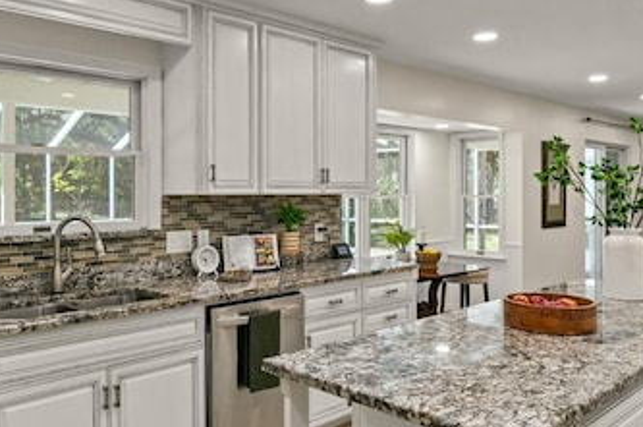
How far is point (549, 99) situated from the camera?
6711mm

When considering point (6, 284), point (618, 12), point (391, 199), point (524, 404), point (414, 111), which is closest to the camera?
point (524, 404)

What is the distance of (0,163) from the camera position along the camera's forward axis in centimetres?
290

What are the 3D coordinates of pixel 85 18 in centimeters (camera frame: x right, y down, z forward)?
(-105, -87, 277)

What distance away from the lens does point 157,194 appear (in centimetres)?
335

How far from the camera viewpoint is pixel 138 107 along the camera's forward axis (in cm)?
335

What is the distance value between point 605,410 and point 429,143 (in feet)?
17.1

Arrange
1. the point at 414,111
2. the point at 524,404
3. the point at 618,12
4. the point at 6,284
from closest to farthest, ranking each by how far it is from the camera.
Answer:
the point at 524,404 → the point at 6,284 → the point at 618,12 → the point at 414,111

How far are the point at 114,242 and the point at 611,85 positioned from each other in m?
4.82

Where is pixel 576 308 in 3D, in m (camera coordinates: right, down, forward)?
(0.83, 0.31, 2.07)

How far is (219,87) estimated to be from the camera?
3281 mm

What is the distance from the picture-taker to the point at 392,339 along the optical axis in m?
2.05

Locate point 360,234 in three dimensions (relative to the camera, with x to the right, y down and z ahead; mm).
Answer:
(304, 169, 5018)

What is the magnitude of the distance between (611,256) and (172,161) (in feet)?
7.08

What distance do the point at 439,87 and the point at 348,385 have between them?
4.19m

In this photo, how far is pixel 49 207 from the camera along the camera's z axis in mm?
3063

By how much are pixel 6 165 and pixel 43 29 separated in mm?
657

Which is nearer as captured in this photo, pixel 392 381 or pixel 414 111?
pixel 392 381

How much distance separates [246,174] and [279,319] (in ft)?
2.72

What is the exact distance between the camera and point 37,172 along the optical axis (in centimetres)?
303

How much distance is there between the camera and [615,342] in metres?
1.95

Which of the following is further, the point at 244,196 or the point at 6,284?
the point at 244,196

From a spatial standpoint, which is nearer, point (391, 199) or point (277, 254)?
point (277, 254)
